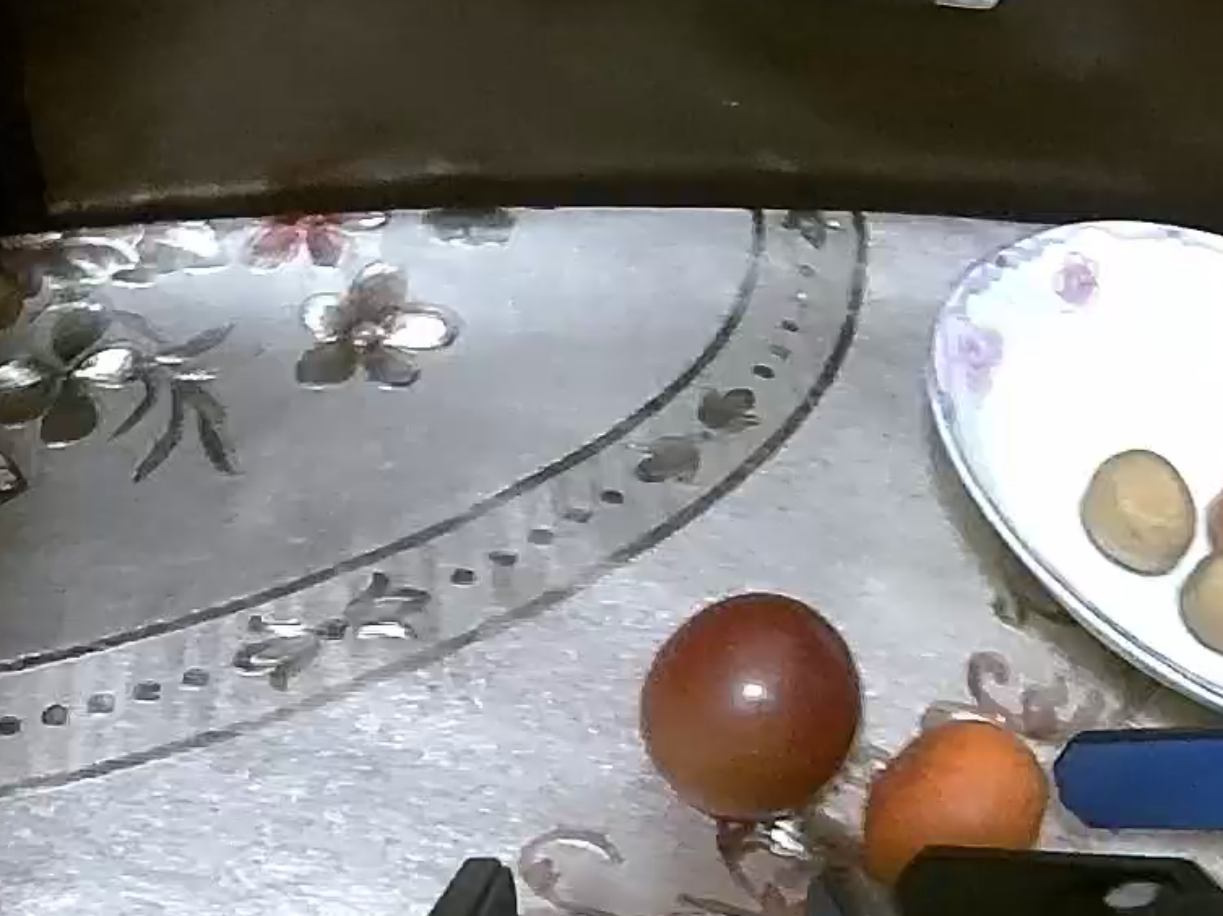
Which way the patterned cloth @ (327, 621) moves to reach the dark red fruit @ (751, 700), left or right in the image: right.
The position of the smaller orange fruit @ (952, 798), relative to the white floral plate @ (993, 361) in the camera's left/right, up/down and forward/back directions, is 3 centimetres left, 10 centimetres down and 9 centimetres back.
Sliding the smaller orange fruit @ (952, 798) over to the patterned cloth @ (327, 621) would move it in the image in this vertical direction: up.
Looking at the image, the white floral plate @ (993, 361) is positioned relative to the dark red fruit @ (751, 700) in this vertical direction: up.
